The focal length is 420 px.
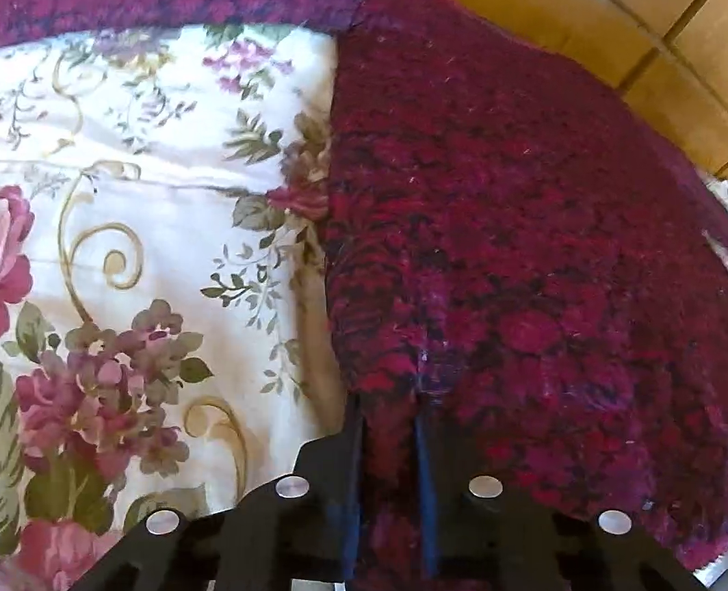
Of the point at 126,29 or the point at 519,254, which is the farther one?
the point at 126,29

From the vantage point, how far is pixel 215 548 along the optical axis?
0.065m

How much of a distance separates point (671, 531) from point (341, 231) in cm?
18.1

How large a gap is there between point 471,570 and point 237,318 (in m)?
0.103

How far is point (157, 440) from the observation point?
10.6 centimetres

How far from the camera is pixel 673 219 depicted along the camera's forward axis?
0.956ft

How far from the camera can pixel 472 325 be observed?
0.146 metres

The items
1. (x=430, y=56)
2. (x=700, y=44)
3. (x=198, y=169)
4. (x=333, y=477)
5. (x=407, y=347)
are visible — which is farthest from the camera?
(x=700, y=44)

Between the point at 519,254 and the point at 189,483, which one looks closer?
the point at 189,483

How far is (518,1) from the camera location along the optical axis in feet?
1.432

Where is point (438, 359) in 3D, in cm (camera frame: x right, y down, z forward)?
(2.4, 2.0, 13.2)

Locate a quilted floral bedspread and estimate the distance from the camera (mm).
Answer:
(47, 258), 120 mm

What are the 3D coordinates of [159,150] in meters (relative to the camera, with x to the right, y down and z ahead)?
(-0.092, -0.065, 0.166)

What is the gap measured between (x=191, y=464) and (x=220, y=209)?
9.7cm

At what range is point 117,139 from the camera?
0.162 m

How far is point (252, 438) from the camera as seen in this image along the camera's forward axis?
0.378 feet

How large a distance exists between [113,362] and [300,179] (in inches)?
4.32

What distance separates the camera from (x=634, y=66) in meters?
0.497

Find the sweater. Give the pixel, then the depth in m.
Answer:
(512, 271), 0.170 m
